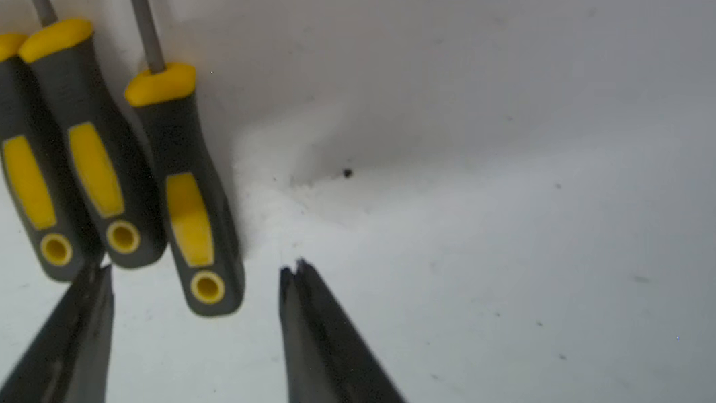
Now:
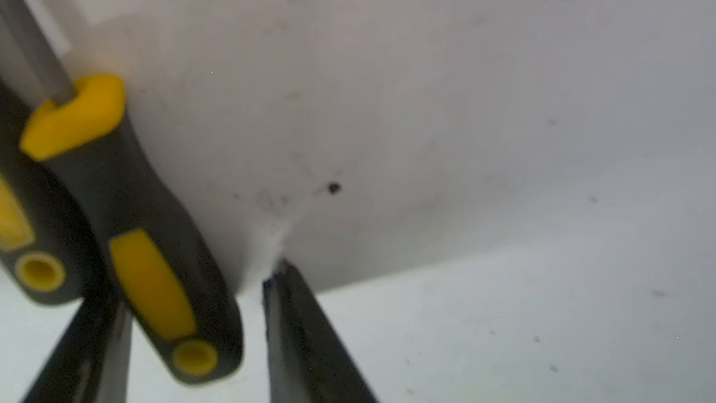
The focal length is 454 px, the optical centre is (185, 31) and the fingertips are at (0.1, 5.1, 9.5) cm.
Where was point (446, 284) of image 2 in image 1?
[445, 261]
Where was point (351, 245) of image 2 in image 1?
[364, 223]
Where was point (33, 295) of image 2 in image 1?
[117, 258]
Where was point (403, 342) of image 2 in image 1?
[418, 321]
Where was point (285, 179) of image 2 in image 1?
[309, 166]
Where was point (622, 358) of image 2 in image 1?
[621, 347]
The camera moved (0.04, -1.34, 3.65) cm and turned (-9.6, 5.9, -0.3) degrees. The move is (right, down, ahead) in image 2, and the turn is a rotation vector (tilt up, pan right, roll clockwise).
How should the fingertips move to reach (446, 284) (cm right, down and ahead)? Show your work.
Match in image 1: (445, 261)
Lens distortion: small
Without the rotation = (445, 261) rotated by (9.6, -5.9, 0.3) degrees = (371, 165)
Parallax in y = 165 − 284 = -119 px
Pixels from centre = 165 − 31 = 134 px
Depth = (focal length × move down − pixels from centre × move ahead) ÷ parallax = (454 × (-1.34) − 134 × 3.65) ÷ (-119) = (-608.36 − 489.1) ÷ (-119) = -1097.46 ÷ (-119) = 9.2 cm
Right of the camera ≈ 5.3 cm
Down from the camera ≈ 4.8 cm
From the fingertips = (right, down, depth) − fingertips = (5.3, 4.8, 9.2) − (0.1, 5.1, 9.5) = (5.2, -0.3, -0.3) cm
Is that point where the fingertips would close? no
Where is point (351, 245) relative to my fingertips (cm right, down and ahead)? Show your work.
Match in image 1: (364, 223)
Lens distortion: small
Without the rotation = (364, 223) rotated by (9.6, -5.9, 0.3) degrees = (303, 135)
Parallax in y = 135 − 245 = -110 px
Pixels from centre = 135 − 31 = 104 px
Depth = (focal length × move down − pixels from centre × move ahead) ÷ parallax = (454 × (-1.34) − 104 × 3.65) ÷ (-110) = (-608.36 − 379.6) ÷ (-110) = -987.96 ÷ (-110) = 9.0 cm
Right of the camera ≈ 3.3 cm
Down from the camera ≈ 3.9 cm
From the fingertips = (right, down, depth) − fingertips = (3.3, 3.9, 9.0) − (0.1, 5.1, 9.5) = (3.2, -1.2, -0.5) cm
Is that point where the fingertips would close? maybe
